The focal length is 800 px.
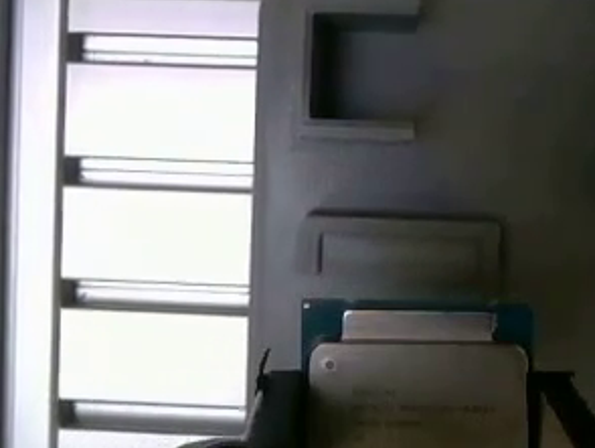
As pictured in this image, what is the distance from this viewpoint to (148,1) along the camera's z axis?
0.253 meters

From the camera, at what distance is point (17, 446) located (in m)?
0.275

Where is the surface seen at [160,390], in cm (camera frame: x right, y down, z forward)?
(-4.4, 5.3, 26.8)

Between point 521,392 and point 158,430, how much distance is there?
14.9cm

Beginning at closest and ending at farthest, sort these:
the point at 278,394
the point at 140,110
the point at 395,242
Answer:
the point at 278,394, the point at 395,242, the point at 140,110

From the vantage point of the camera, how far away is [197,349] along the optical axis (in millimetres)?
265

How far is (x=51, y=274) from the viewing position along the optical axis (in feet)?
0.875

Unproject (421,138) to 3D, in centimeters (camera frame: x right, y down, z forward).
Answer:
(3.8, -2.6, 24.4)

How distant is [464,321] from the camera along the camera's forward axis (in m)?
0.158

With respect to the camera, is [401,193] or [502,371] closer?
[502,371]

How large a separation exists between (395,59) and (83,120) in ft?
0.333

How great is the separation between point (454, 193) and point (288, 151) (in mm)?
53

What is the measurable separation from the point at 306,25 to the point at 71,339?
0.132 metres

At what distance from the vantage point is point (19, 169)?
0.865ft

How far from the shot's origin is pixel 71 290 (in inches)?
10.57

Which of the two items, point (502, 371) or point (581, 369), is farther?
point (581, 369)

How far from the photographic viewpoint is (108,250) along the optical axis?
10.40 inches

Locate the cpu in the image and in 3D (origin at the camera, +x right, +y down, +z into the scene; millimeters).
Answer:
(417,446), at (23, 43, 157)
